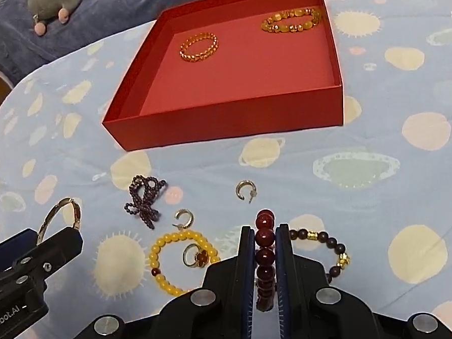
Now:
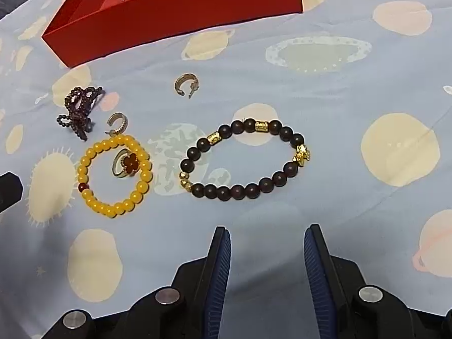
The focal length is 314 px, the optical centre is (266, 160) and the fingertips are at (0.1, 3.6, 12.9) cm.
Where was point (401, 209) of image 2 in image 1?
[415, 302]
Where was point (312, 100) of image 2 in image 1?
[352, 214]
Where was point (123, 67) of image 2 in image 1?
[183, 162]
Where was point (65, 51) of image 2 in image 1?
[122, 137]
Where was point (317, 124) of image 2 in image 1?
[355, 234]
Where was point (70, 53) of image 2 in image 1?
[128, 139]
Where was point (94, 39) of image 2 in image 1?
[152, 131]
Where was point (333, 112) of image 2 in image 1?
[368, 224]
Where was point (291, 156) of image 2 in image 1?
[335, 261]
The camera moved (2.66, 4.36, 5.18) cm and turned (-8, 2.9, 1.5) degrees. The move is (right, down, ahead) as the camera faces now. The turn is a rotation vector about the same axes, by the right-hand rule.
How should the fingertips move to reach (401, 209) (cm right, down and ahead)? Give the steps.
Same point in image 1: (415, 302)
Lens distortion: too large to triangulate
Depth by eye: about 14.9 cm
Right of the camera: about 7.0 cm
Down from the camera: about 2.5 cm
From the fingertips = (right, down, depth) - fingertips = (7.0, 2.5, 14.9) - (0.1, 3.6, 12.9) = (6.9, -1.1, 2.0) cm
Between the fingers? no
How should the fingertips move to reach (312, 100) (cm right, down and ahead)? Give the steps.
Same point in image 1: (352, 214)
Lens distortion: small
Without the rotation = (352, 214) rotated by (8, -2.9, -1.5) degrees = (335, 167)
Disparity in y = 167 - 100 = 67 px
Pixels from centre = 167 - 160 = 7 px
Depth = (focal length * move down - pixels from centre * move ahead) / disparity = (314 * 4.36 - 7 * 5.18) / 67 = (1369.04 - 36.26) / 67 = 1332.78 / 67 = 19.9 cm
Right of the camera = (x - centre x) * depth / focal length = (312 - 266) * 19.9 / 314 = 2.9 cm
Down from the camera = (y - centre y) * depth / focal length = (100 - 160) * 19.9 / 314 = -3.8 cm
From the fingertips = (right, down, depth) - fingertips = (2.9, -3.8, 19.9) - (0.1, 3.6, 12.9) = (2.8, -7.4, 7.0) cm
Between the fingers? no
